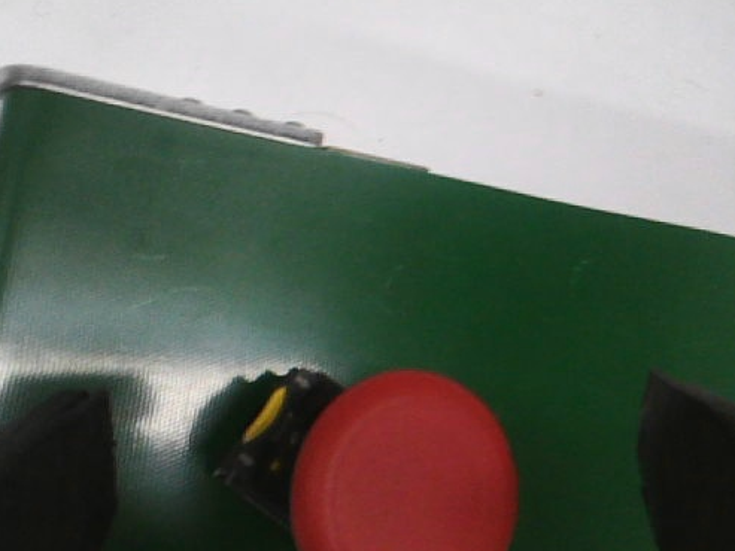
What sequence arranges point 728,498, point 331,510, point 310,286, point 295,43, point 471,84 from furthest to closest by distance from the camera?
point 471,84
point 295,43
point 310,286
point 331,510
point 728,498

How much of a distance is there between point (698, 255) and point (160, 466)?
0.174 m

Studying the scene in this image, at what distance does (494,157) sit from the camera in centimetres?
29.6

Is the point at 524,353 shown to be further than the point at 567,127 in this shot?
No

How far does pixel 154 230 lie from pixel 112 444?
0.091 metres

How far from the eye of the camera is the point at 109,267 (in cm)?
17.7

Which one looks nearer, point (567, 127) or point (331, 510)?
point (331, 510)

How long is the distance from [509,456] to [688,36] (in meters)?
0.286

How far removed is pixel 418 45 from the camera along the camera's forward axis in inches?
11.56

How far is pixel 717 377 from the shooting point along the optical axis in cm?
23.0

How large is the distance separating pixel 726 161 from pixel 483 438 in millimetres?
268

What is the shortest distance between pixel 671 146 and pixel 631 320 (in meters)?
0.139

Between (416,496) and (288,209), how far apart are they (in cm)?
9.5

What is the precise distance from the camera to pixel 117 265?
177mm

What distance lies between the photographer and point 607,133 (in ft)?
1.041

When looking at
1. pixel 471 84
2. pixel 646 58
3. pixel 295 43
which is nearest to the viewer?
pixel 295 43

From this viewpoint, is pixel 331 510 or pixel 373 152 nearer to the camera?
pixel 331 510

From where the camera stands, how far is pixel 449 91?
295 mm

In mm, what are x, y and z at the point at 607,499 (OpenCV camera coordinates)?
(69, 64, 211)

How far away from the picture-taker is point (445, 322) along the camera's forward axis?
0.666 ft

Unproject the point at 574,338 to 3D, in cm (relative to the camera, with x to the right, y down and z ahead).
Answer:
(6.1, 1.9, 21.5)

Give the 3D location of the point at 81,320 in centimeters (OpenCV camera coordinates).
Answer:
(-6.7, 1.1, 17.3)

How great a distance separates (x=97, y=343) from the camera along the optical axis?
17.4 cm
